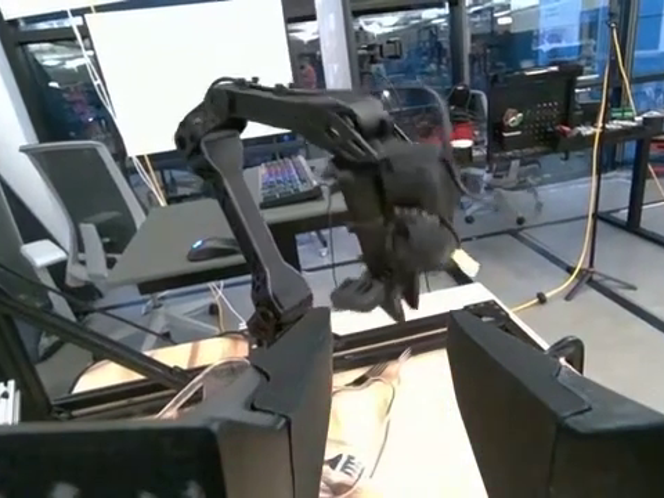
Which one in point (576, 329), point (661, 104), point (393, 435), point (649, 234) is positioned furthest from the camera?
point (661, 104)

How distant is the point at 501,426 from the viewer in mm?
75

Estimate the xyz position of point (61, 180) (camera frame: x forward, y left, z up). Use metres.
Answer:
(2.046, 1.197, 0.304)

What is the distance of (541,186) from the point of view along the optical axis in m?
3.764

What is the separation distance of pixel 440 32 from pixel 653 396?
2.951 m

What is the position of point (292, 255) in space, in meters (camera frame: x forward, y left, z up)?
(1.090, 0.093, -0.015)

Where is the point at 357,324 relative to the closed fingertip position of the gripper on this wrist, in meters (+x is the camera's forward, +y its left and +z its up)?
(0.724, -0.032, -0.122)

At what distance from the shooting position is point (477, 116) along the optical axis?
262.5 cm

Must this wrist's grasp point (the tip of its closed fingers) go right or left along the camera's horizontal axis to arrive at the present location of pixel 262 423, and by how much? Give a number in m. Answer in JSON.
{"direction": "left", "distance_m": 0.026}

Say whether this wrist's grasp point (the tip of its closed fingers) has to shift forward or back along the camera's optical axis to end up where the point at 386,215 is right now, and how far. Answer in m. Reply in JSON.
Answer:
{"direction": "forward", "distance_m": 0.375}

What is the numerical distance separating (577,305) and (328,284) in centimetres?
144.5

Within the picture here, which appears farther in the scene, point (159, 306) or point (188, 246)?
point (159, 306)

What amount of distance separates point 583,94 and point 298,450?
2.777 metres

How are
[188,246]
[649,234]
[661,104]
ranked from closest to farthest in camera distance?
1. [188,246]
2. [649,234]
3. [661,104]

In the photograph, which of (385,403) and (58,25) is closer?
(385,403)

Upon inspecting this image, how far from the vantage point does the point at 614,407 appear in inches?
2.37

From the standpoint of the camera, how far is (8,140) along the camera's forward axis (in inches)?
116.92

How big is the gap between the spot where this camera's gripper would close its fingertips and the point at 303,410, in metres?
0.048

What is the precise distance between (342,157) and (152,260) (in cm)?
80.2

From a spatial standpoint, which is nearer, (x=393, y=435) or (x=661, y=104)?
(x=393, y=435)

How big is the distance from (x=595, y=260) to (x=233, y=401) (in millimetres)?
3175

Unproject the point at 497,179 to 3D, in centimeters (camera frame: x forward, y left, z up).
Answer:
(354.3, -133.9, 56.5)

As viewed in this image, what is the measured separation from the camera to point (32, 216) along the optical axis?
9.612ft

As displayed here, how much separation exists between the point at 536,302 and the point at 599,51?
2.603 m

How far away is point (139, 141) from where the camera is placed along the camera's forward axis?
311.4 cm

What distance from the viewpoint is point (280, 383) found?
0.068m

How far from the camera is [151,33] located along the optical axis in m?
2.925
